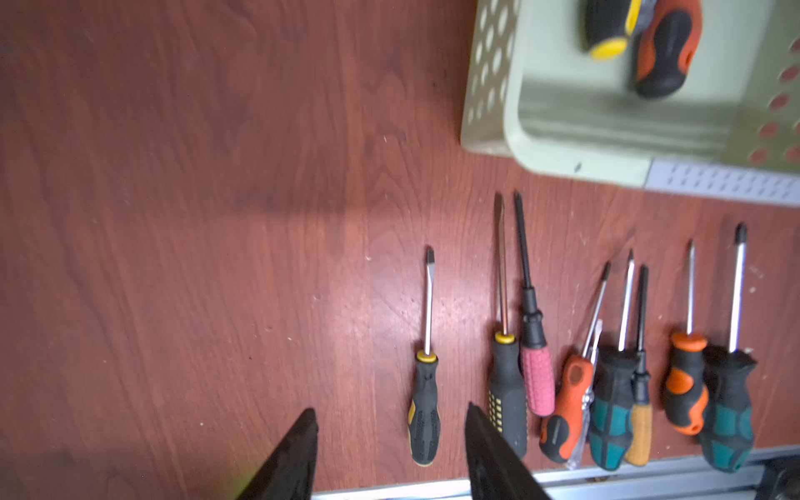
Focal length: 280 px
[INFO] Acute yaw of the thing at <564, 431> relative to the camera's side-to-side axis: 80 deg
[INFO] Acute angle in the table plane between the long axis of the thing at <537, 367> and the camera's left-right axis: 79 deg
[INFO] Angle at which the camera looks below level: 76 deg
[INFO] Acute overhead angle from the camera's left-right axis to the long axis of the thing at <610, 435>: 89 deg
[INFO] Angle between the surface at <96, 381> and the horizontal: 0 deg
